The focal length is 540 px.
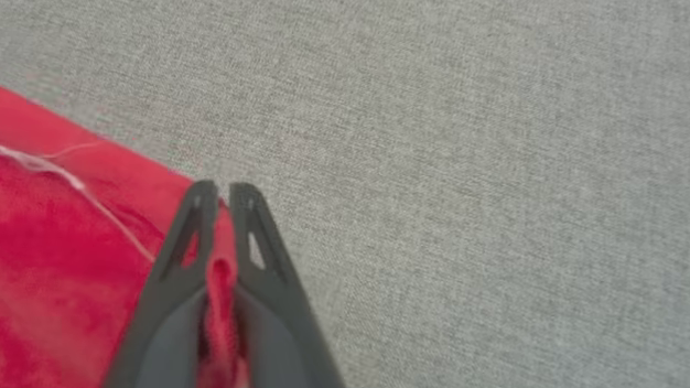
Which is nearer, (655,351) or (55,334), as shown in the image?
(55,334)

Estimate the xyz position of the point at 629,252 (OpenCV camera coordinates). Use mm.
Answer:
(90, 18, 205)

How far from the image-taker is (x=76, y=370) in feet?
0.488

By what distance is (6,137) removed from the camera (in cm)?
15.6

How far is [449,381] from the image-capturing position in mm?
178

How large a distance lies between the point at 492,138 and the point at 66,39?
16.0 cm

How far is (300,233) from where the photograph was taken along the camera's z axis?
7.11 inches

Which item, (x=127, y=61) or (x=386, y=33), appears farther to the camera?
(x=386, y=33)

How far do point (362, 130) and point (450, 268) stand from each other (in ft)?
0.176

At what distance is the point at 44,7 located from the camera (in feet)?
0.614

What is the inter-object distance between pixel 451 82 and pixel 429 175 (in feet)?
0.132

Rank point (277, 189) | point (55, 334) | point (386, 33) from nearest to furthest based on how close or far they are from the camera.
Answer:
1. point (55, 334)
2. point (277, 189)
3. point (386, 33)

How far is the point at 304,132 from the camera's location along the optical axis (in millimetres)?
193

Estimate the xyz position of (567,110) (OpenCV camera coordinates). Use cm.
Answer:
(7.8, -3.1, 22.1)

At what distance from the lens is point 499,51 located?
225 millimetres

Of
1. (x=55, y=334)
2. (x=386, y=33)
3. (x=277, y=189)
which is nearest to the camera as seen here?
(x=55, y=334)

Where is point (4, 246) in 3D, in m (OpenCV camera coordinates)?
(-0.106, 0.018, 0.154)

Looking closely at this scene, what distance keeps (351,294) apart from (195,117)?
3.11 inches

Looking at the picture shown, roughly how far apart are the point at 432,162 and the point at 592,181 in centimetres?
5.5

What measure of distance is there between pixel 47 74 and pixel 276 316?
15.4 cm

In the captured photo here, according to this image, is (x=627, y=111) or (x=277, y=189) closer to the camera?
(x=277, y=189)

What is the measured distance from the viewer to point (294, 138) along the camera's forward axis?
0.192 meters

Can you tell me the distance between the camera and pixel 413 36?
0.219 meters
